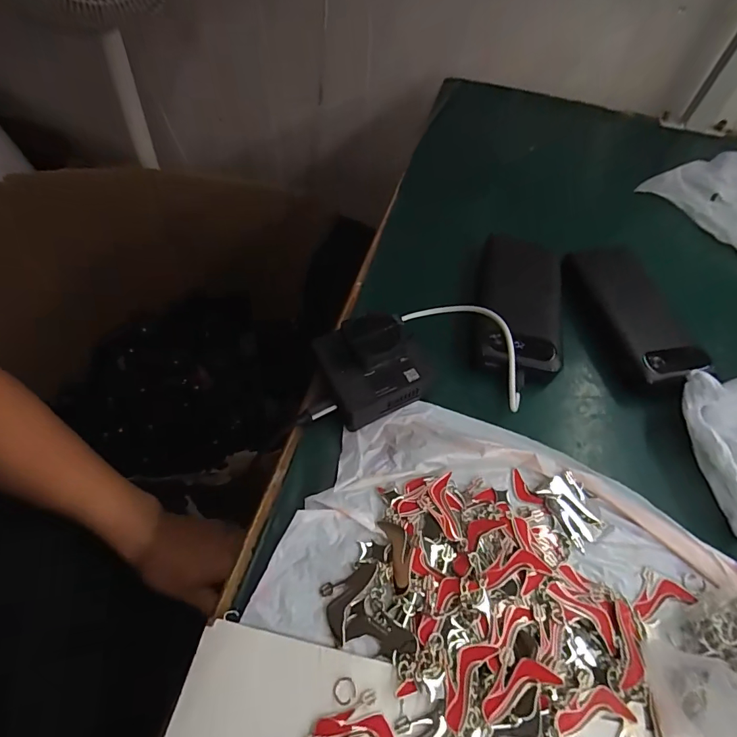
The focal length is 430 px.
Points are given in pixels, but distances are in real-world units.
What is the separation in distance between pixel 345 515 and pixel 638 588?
0.196 meters

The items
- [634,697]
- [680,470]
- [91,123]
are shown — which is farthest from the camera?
[91,123]

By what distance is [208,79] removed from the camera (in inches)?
31.73

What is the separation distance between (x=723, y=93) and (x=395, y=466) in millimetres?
688

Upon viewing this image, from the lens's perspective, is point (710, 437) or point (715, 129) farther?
point (715, 129)

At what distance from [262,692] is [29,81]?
122.1cm

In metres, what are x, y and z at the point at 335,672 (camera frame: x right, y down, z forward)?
(-0.019, 0.172, 0.244)

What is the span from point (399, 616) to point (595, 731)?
0.119m

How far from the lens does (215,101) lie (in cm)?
86.9

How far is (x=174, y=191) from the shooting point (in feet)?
2.754

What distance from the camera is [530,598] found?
269mm

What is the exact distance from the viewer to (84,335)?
1000mm

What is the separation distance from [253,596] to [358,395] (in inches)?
5.63

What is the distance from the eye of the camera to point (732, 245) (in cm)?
46.8

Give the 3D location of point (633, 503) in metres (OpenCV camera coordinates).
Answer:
(0.189, 0.096, 0.308)

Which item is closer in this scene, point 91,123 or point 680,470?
point 680,470

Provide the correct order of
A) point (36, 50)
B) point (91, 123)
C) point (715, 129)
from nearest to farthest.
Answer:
point (715, 129) → point (36, 50) → point (91, 123)

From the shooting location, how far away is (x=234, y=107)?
890mm

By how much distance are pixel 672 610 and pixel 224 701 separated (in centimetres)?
27.4

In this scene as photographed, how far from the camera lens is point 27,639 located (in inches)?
13.56

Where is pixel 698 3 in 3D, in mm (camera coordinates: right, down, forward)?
(484, -536, 634)

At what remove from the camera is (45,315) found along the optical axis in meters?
0.957

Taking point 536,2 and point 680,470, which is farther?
point 536,2
